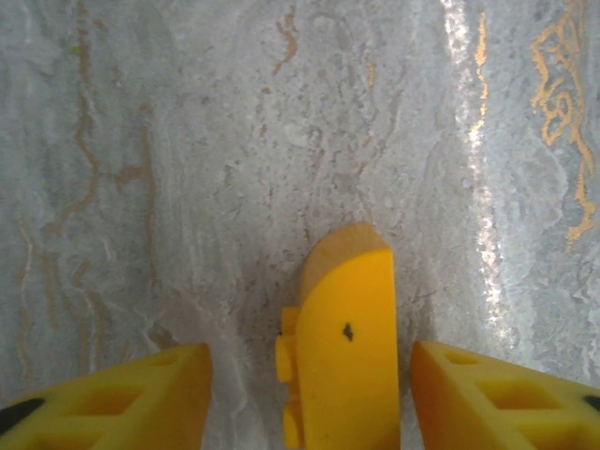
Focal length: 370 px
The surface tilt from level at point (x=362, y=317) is 2°.
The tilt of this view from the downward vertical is 9°.
